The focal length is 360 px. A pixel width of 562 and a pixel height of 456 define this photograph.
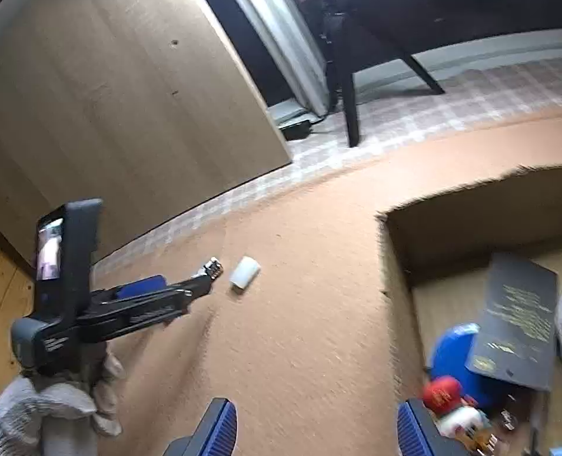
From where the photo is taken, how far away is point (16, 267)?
626mm

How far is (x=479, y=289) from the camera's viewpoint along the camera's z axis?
0.719ft

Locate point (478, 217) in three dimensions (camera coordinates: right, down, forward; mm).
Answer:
(130, -12, 219)

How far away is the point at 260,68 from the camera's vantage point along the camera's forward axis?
0.521 meters

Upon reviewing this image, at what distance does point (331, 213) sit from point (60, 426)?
305 millimetres

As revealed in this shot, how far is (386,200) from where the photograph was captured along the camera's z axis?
0.328 meters

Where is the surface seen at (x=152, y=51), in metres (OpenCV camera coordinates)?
(-0.157, -0.222, 0.388)

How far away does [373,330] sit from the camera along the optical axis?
0.247 meters

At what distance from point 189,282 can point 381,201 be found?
7.43 inches

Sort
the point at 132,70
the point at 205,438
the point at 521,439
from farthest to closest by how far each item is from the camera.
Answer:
the point at 132,70 → the point at 521,439 → the point at 205,438

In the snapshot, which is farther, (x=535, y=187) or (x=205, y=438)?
(x=535, y=187)

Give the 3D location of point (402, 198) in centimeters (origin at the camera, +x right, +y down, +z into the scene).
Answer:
(10.9, -2.9, 32.0)

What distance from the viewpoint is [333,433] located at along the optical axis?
0.683 feet

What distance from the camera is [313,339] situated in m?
0.267

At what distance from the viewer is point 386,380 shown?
0.216 meters

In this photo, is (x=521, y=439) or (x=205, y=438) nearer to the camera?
(x=205, y=438)

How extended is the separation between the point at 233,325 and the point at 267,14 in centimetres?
37.9

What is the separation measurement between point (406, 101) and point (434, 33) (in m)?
0.145

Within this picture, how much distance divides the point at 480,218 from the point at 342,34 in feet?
0.860

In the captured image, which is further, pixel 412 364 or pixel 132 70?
pixel 132 70

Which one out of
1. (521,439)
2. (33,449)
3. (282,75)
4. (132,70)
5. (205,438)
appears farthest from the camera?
(282,75)

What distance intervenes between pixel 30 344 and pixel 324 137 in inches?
15.73

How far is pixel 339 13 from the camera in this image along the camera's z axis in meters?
0.351
